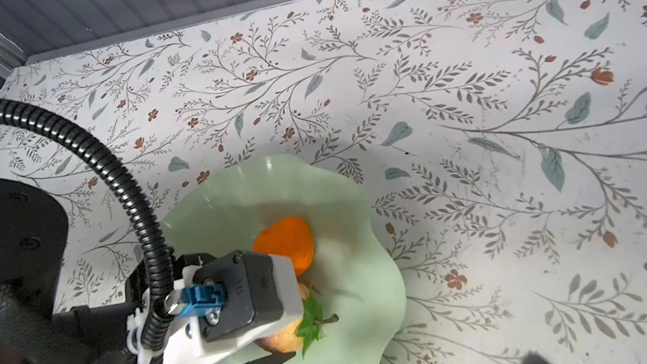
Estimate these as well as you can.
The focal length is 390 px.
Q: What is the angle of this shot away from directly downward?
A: Roughly 33°.
